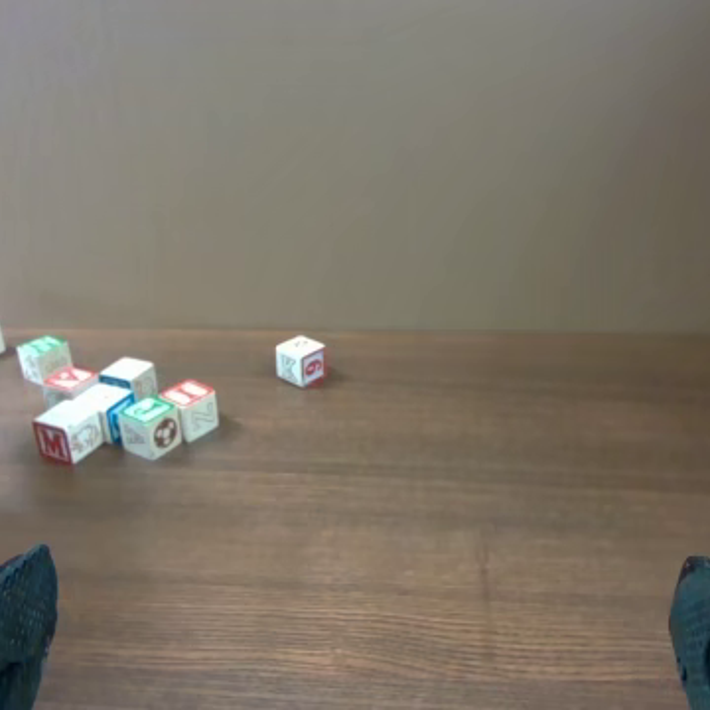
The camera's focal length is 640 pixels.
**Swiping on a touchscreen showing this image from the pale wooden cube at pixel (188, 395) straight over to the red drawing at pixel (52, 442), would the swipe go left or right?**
Left.

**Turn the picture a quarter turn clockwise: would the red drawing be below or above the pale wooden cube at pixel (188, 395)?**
Above.

